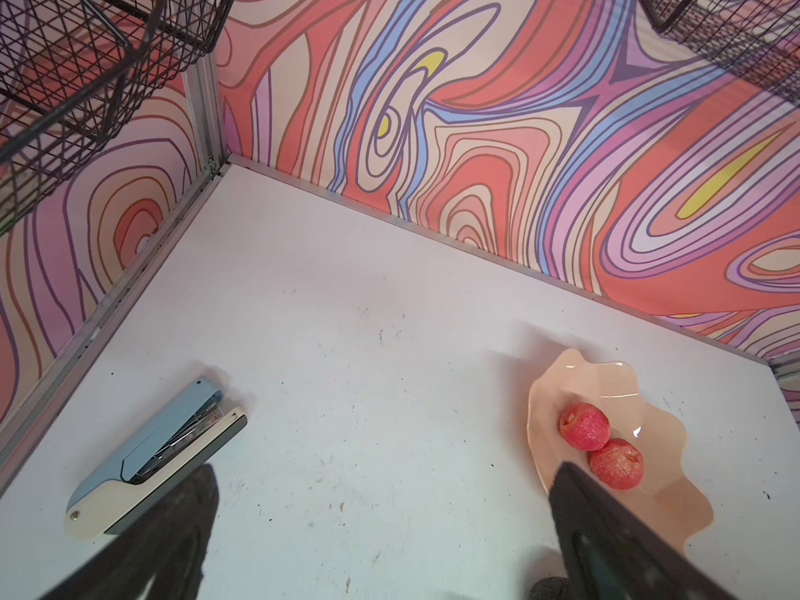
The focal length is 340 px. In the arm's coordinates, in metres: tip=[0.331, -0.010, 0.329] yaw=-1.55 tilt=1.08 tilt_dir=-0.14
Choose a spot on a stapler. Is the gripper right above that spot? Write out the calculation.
Stapler: at (153, 463)
Spot straight below the gripper: (292, 526)
Error right in the picture ~ -0.136 m
Error up in the picture ~ 0.046 m
Picture right, in the arm's axes = (cos(yaw), sin(yaw)) = (cos(-1.55), sin(-1.55)) = (0.021, -1.000)
Picture up, in the arm's axes = (-sin(yaw), cos(yaw)) = (1.000, 0.021)
Move = error right * picture right + error up * picture up = -0.136 * (0.021, -1.000) + 0.046 * (1.000, 0.021) = (0.043, 0.137) m
Goal = tip + move = (0.331, -0.010) + (0.043, 0.137) = (0.374, 0.127) m
Distance to move = sqrt(0.043**2 + 0.137**2) = 0.144 m
Lined up (within 0.02 m)? 0.144 >= 0.02, so no
